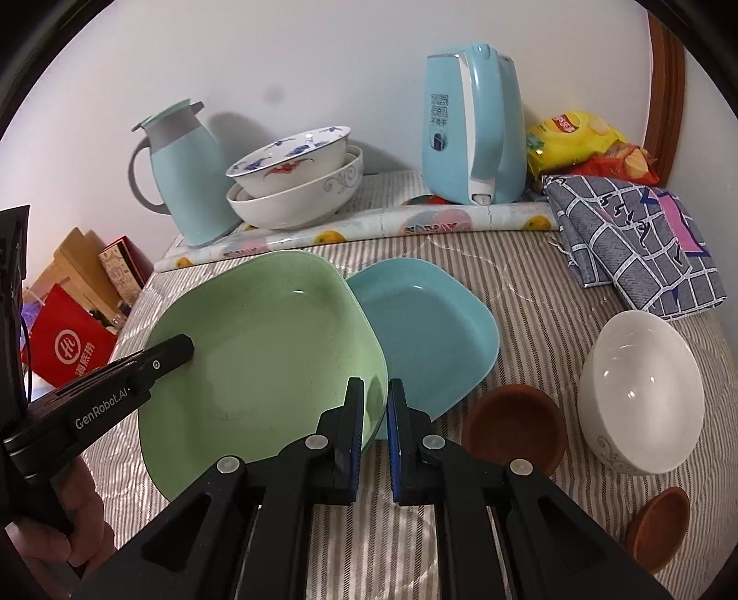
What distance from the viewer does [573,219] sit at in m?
0.230

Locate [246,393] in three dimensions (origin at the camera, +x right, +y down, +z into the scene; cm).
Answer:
(-7.7, 4.7, 15.4)

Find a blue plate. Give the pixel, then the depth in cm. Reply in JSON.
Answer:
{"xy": [428, 332], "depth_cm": 23.4}

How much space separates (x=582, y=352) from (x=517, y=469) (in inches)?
7.88

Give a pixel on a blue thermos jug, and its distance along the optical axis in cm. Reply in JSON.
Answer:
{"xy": [185, 175], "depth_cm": 31.5}

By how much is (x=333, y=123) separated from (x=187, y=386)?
1.411 ft

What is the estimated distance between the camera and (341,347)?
6.15 inches

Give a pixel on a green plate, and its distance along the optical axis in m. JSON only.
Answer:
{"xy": [268, 359], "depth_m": 0.164}

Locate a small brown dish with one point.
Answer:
[659,525]

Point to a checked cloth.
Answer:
(636, 249)

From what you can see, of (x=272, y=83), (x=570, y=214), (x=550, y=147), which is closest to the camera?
(x=570, y=214)

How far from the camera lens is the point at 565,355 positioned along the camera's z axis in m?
0.203

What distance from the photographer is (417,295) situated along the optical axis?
0.254 metres

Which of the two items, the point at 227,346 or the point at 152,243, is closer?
the point at 227,346

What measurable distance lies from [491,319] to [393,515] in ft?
0.527

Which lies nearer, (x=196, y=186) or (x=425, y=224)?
(x=425, y=224)

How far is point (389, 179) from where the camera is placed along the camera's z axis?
16.61 inches

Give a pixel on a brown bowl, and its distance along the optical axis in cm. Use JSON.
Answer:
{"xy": [511, 424], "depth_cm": 17.3}

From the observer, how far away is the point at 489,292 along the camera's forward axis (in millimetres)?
257

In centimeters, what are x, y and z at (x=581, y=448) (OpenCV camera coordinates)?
(15.7, 10.1, 15.6)

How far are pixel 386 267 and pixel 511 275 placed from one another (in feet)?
0.425

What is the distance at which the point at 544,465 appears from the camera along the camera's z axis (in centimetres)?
13.9

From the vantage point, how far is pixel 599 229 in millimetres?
203
